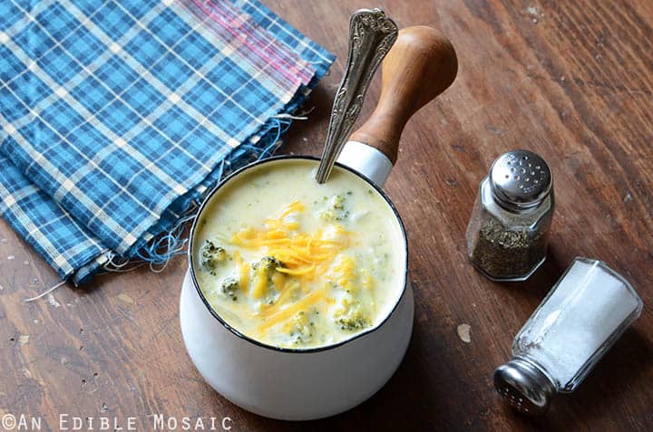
The camera depth at the white enamel pot is 63 cm.
The image puts the salt shaker near (567, 334) at a depth of 70 cm.
From the silver spoon near (355, 79) to the salt shaker near (567, 334) it is 18 cm.
